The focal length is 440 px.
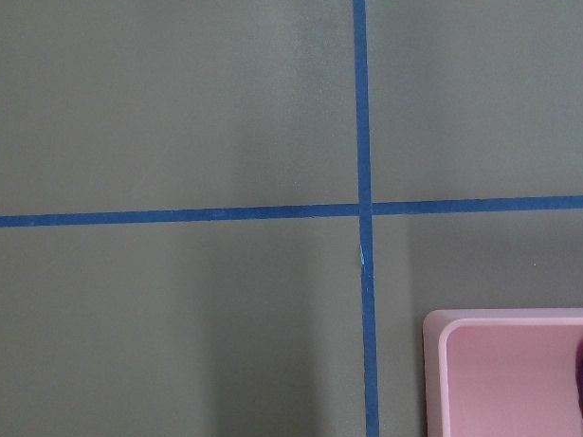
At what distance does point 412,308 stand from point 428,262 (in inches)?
1.52

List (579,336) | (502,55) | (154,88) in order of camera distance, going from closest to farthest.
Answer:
(579,336) → (502,55) → (154,88)

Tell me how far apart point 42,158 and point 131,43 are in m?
0.130

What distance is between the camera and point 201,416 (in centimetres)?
35.9

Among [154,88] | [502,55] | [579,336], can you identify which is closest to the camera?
[579,336]

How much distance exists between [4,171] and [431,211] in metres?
0.374

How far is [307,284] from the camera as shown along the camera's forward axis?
14.01 inches

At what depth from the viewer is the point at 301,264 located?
0.358 m

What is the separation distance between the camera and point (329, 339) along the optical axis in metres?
0.351

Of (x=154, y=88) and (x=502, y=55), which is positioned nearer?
(x=502, y=55)

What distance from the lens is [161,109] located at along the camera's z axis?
14.97 inches

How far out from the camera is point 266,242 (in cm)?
36.2

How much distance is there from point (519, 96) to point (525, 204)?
0.282 ft

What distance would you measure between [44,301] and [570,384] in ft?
1.410

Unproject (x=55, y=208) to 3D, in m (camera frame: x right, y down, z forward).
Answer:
(-0.207, -0.009, 0.386)

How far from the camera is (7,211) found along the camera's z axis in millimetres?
391

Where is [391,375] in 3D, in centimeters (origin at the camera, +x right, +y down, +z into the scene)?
(7.9, 12.4, 34.4)

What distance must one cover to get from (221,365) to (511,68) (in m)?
0.334

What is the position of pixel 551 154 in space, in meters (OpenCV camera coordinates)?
(0.203, -0.050, 0.340)

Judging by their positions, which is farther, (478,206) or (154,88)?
(154,88)

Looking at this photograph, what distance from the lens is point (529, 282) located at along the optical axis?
0.336 m

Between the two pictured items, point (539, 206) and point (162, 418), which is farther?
point (162, 418)

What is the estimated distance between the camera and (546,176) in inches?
13.37
